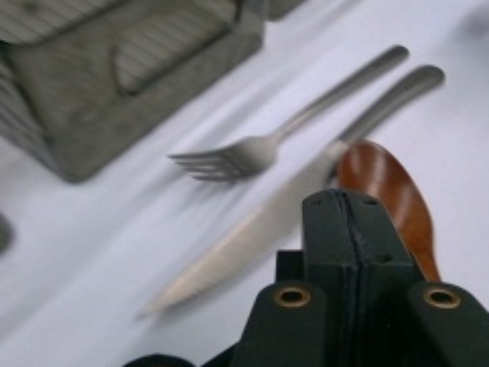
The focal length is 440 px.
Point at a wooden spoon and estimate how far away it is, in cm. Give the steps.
Pixel: (370, 173)
Edge pixels: (347, 150), (433, 242)
Apparent size = √((433 − 347)² + (242 − 150)²) = 126 px
True size ≈ 6.0 cm
Depth = focal length × true size ÷ apparent size = 440 × 6.0 ÷ 126 = 21.0 cm
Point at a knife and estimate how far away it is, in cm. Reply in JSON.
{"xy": [272, 222], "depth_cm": 20.7}
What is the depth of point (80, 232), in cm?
19.3
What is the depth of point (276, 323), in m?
0.064
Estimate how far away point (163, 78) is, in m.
0.212
